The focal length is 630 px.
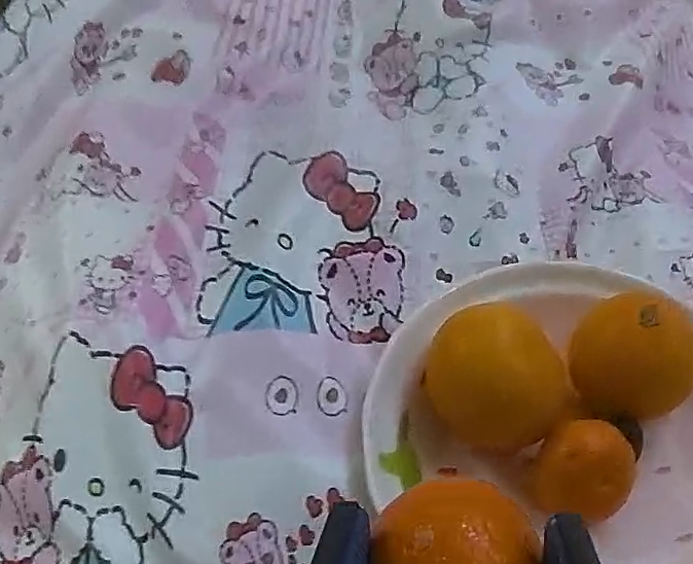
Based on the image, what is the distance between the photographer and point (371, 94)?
0.42 m

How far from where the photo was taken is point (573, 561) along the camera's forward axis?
90mm

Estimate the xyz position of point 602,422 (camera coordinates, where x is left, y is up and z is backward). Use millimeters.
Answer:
(-105, -57, -242)

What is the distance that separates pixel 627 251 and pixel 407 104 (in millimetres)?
174

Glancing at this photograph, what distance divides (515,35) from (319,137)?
0.19 m

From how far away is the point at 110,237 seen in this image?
0.32 metres

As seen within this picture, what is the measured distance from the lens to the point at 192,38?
42.1cm

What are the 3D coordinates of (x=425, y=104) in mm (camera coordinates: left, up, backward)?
(-49, 118, -409)

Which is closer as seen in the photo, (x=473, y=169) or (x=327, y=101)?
(x=473, y=169)

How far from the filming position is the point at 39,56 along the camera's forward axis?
36.8 cm

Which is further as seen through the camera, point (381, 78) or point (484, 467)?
point (381, 78)

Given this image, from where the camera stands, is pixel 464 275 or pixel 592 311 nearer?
pixel 592 311

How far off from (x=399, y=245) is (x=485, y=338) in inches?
3.70

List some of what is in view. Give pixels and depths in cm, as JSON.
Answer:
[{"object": "pink Hello Kitty cloth", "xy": [297, 139], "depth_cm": 38.6}]

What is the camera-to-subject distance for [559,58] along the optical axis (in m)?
0.45

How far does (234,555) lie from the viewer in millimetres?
230

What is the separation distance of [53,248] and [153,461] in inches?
5.25

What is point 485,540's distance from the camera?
10.5 cm
